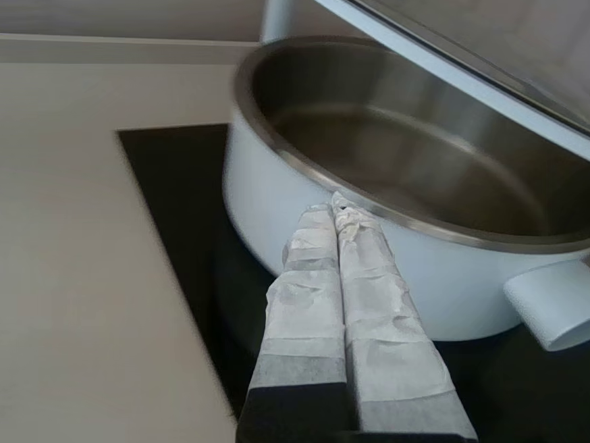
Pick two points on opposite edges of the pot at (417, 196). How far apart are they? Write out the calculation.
Real size ≈ 25.8 cm
Edges: (232, 120), (583, 265)
Apparent size = √((583 − 232)² + (265 − 120)²) = 380 px
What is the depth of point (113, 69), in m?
0.560
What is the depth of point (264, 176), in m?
0.301
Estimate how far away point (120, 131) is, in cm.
45.4
